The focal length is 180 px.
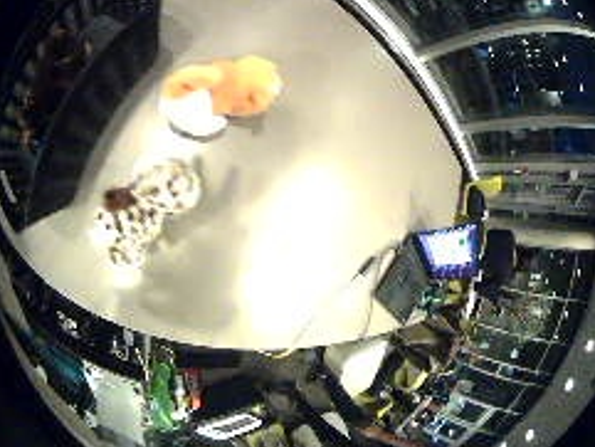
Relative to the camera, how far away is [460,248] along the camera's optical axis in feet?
1.65

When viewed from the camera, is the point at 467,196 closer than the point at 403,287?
No

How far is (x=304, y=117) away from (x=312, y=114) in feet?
0.07

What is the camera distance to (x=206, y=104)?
212 mm

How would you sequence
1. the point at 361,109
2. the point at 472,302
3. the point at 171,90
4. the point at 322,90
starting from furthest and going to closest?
1. the point at 472,302
2. the point at 361,109
3. the point at 322,90
4. the point at 171,90

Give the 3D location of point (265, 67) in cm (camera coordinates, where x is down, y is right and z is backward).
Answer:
(-23.7, -5.6, -22.6)

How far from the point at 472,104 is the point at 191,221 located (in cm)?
376.8

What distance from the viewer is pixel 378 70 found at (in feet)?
1.36

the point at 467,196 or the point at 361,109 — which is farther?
the point at 467,196

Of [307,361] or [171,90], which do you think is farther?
[307,361]

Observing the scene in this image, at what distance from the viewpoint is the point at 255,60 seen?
0.22 m

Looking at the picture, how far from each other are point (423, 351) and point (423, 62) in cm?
271.8

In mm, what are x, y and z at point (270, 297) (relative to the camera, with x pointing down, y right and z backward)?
(152, -57, -371)

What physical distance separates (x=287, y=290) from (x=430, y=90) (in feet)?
7.01

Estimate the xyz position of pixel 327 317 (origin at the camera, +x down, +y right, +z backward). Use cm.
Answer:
(24.7, 7.3, -45.8)

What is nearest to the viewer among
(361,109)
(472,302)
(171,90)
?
(171,90)

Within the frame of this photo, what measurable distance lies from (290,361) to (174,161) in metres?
1.59

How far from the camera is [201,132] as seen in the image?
239 mm

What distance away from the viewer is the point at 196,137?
261 mm

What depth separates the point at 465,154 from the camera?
6.058 feet

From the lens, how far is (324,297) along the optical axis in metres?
0.44

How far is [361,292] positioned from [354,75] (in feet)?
1.99

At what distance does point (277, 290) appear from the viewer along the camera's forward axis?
377mm
